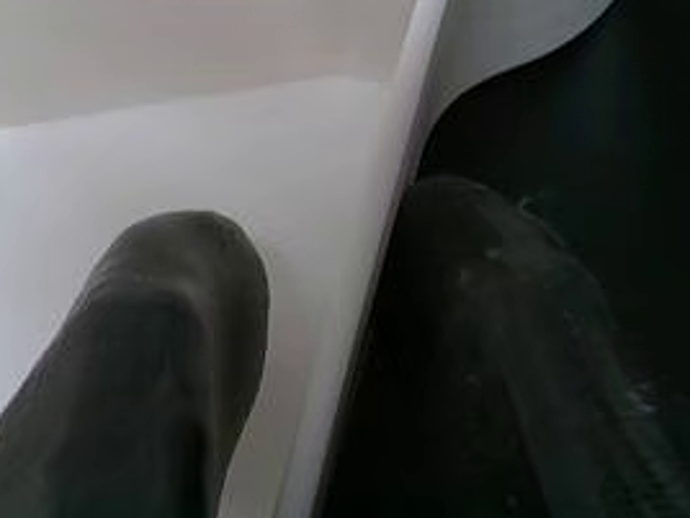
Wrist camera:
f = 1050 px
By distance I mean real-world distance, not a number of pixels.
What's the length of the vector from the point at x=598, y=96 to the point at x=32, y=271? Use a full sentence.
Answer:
As the crow flies, the point at x=598, y=96 to the point at x=32, y=271 is 6.8 cm.
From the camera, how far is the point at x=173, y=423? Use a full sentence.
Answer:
Looking through the camera, the point at x=173, y=423 is about 6.4 cm away.
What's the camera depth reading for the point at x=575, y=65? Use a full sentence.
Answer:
The camera is separated from the point at x=575, y=65 by 12.1 cm.
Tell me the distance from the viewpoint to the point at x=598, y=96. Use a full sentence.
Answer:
Along the camera's viewing axis, the point at x=598, y=96 is 11.9 cm out.
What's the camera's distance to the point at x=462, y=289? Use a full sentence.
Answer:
The z-distance from the camera to the point at x=462, y=289 is 7.9 cm.
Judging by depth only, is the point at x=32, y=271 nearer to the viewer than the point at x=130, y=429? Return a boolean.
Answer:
false
